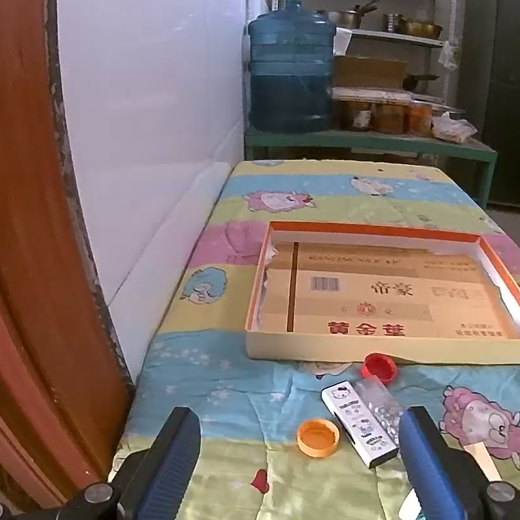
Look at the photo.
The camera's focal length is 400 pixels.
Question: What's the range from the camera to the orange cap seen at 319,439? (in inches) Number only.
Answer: 11.0

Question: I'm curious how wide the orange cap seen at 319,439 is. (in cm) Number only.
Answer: 3.3

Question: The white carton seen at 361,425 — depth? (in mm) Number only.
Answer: 287

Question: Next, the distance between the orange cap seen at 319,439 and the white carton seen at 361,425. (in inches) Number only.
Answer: 1.3

